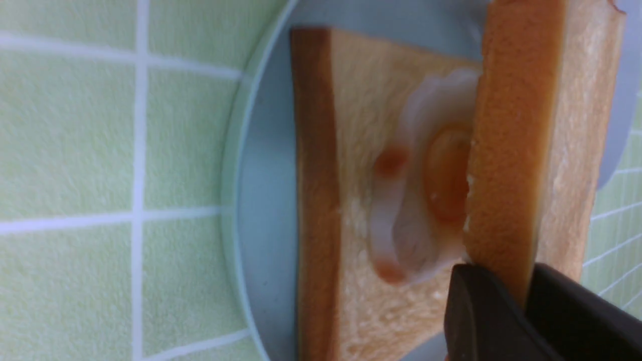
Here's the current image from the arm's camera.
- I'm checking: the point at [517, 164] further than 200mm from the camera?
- no
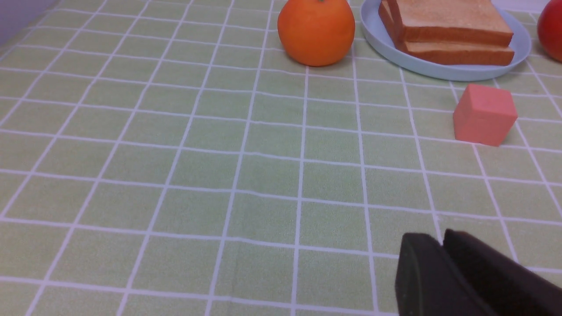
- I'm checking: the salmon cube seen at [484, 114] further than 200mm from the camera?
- yes
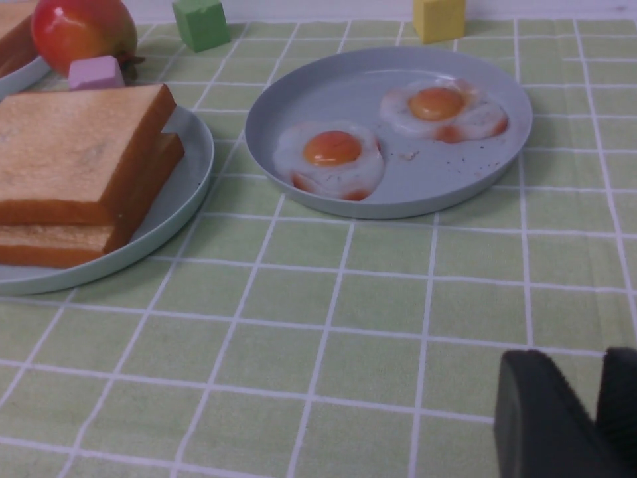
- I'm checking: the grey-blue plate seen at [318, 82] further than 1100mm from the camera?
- no
